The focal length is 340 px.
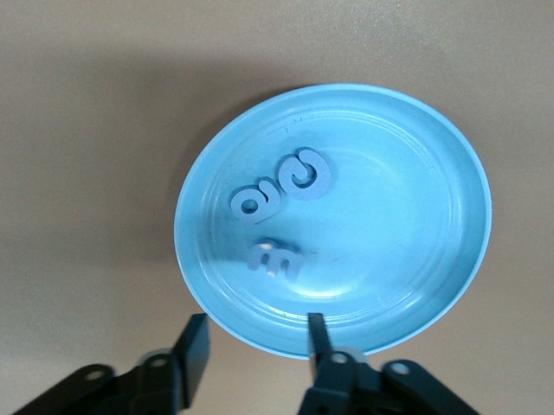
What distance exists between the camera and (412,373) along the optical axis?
0.104m

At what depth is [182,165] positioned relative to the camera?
0.699 ft

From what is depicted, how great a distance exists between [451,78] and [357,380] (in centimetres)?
17.5

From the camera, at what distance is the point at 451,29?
18.4cm

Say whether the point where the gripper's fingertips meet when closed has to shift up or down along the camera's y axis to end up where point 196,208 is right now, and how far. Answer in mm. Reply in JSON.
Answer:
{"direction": "up", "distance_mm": 60}

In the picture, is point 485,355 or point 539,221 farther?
point 485,355

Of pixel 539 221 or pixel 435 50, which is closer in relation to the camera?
pixel 435 50

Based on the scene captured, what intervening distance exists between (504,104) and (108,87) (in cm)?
23.5

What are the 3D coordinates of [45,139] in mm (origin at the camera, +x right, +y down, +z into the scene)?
(-145, -43, 205)

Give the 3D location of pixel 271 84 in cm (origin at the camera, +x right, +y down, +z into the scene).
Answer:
(-0.4, -7.2, 19.4)

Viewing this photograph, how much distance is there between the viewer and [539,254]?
0.797 ft

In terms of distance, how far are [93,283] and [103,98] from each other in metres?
0.136

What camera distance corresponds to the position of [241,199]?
0.212 m

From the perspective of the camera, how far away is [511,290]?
25.6 cm

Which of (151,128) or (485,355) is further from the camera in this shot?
(485,355)

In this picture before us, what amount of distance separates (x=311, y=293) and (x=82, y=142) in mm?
184

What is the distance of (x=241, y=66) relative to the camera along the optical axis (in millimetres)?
190

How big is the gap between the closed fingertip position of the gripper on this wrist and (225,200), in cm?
8.5

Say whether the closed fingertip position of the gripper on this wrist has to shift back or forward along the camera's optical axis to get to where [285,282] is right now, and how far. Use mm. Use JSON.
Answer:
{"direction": "forward", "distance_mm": 79}

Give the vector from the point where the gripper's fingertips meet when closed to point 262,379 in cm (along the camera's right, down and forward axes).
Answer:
(-0.3, 9.0, 12.9)

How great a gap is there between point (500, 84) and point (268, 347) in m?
0.229

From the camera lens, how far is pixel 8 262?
241 mm

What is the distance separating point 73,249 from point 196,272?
9.4cm

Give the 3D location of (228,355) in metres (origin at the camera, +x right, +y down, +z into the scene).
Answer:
(-0.043, 0.124, 0.281)

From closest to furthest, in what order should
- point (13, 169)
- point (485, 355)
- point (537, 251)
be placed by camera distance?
point (13, 169), point (537, 251), point (485, 355)

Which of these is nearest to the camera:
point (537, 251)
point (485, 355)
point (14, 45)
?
point (14, 45)

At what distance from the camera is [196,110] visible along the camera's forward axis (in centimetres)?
20.0
